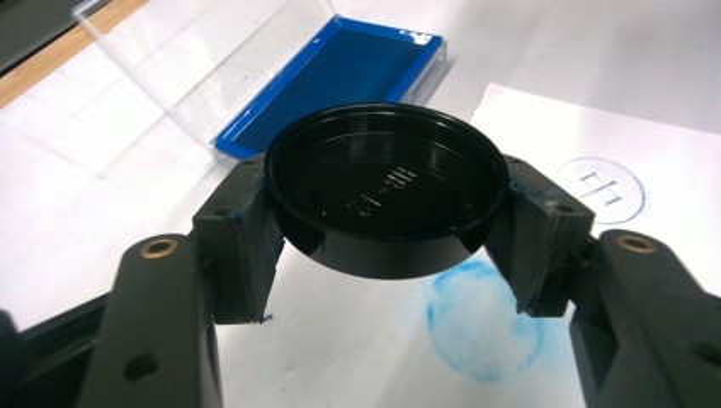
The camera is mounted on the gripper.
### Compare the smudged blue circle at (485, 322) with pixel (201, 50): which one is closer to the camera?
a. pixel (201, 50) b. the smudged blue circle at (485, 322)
b

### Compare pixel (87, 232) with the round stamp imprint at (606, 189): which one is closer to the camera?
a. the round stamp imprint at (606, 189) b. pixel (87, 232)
a

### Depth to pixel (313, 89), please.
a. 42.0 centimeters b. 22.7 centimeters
b

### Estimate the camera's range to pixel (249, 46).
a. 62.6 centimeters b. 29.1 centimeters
b

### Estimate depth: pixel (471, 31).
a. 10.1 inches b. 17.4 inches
a

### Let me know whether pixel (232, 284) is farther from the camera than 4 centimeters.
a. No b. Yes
b

